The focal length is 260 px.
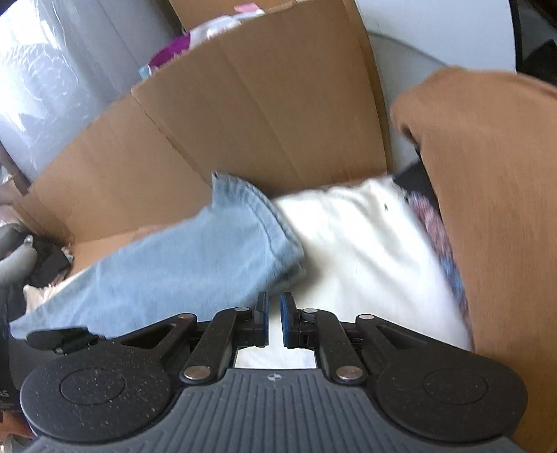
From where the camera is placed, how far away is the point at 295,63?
19.7cm

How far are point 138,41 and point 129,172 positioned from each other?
29.1 centimetres

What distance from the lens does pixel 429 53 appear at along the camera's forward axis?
17.6cm

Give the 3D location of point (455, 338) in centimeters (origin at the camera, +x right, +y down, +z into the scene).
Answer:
(12.5, 8.0, 13.1)

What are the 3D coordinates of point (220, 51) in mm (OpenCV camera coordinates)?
(-50, -156, 190)

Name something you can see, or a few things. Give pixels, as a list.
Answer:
- brown garment (494, 216)

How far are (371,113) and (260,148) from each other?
130 mm

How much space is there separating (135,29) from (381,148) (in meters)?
0.507

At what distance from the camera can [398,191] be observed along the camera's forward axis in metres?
0.246

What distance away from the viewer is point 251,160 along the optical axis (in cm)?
29.8

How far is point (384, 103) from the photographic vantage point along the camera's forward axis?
22.2cm

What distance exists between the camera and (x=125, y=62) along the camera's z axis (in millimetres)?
349

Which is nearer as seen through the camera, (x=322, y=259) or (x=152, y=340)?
(x=152, y=340)

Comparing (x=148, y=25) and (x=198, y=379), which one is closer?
(x=198, y=379)

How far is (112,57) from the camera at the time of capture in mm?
323

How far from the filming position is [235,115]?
251 mm

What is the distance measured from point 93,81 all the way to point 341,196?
45.7 cm

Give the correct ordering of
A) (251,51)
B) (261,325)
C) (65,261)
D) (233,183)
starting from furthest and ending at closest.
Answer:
(65,261), (233,183), (251,51), (261,325)
